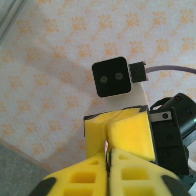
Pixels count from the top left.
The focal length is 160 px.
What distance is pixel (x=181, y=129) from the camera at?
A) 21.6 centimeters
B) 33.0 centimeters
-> A)
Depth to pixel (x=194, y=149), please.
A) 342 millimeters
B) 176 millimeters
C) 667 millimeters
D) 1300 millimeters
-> C)
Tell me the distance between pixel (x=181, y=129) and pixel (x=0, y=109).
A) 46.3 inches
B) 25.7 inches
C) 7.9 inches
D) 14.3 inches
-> B)
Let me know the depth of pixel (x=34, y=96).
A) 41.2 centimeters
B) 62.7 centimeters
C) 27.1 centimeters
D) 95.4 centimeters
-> B)
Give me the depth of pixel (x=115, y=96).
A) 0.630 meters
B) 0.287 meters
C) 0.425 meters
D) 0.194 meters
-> D)
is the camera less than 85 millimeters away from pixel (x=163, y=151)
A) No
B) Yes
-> A)
